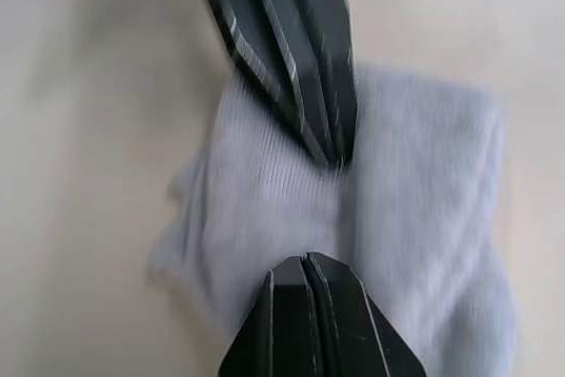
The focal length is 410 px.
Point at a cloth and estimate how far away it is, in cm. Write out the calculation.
Pixel: (404, 215)
Opposite edges: (209, 144), (507, 285)
Apparent span = sqrt((507 - 209)^2 + (285 - 144)^2) = 330 px
True span: about 8.7 cm
Depth = focal length * true span / apparent span = 410 * 8.7 / 330 = 10.8 cm
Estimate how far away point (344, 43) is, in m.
0.118
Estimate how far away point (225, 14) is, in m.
0.109
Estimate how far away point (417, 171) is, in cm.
10.7
